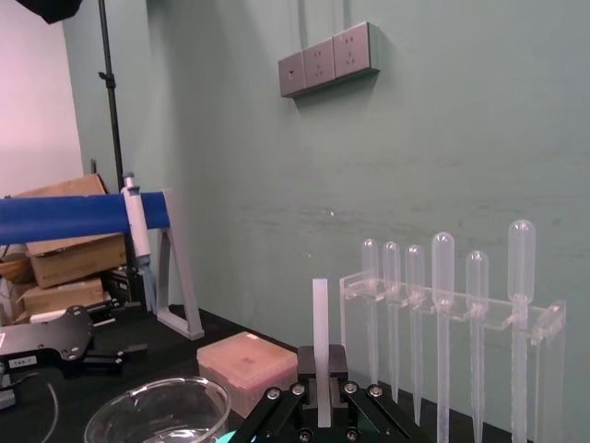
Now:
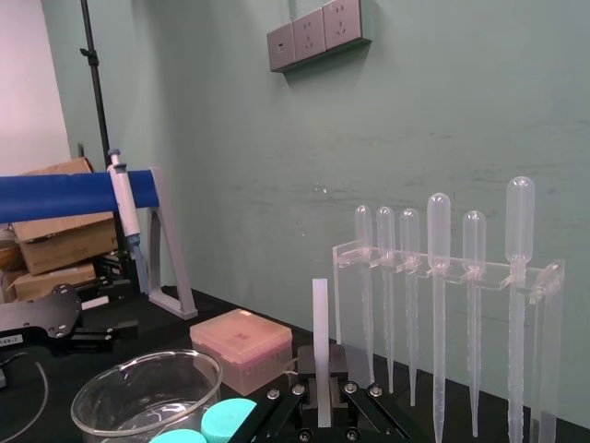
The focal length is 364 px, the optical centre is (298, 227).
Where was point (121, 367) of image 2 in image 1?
[132, 393]
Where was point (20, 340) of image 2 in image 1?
[34, 361]
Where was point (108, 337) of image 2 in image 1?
[118, 360]
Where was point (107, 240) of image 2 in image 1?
[115, 255]
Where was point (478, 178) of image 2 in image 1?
[484, 206]
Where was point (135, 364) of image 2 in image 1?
[145, 390]
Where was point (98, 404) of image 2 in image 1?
[109, 428]
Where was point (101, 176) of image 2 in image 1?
[115, 198]
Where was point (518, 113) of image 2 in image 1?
[523, 143]
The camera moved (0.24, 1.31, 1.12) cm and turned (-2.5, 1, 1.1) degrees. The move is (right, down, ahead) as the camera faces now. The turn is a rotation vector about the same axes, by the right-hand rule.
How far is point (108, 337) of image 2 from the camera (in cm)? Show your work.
Same point in image 1: (118, 360)
Lens distortion: small
Without the rotation = (118, 360) rotated by (2.5, -1, -1.1) degrees = (115, 347)
Disparity in y = 347 − 337 = 10 px
Pixels from centre = 347 − 227 = 120 px
Depth = (focal length × move down − pixels from centre × move ahead) ÷ disparity = (364 × 1.31 − 120 × 1.12) ÷ 10 = (476.84 − 134.4) ÷ 10 = 342.44 ÷ 10 = 34.2 cm
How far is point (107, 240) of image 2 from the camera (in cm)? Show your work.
Same point in image 1: (115, 255)
Lens distortion: small
Without the rotation = (115, 255) rotated by (2.5, -1, -1.1) degrees = (108, 243)
Disparity in y = 243 − 240 = 3 px, too small to triangulate
Depth ≈ 171.2 cm
